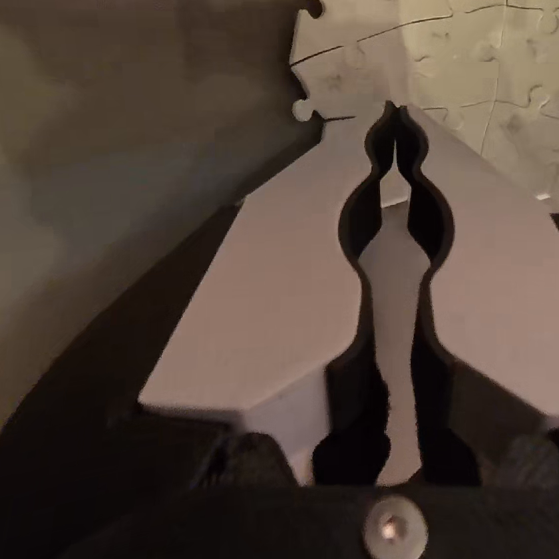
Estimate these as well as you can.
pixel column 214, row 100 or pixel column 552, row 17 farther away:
pixel column 214, row 100
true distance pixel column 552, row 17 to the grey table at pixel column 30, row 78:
12.2 centimetres
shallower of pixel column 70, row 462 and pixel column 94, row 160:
pixel column 70, row 462
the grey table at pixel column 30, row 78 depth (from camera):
12.6 centimetres
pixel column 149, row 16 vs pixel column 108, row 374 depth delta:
5.1 centimetres
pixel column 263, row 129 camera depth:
13.9 centimetres
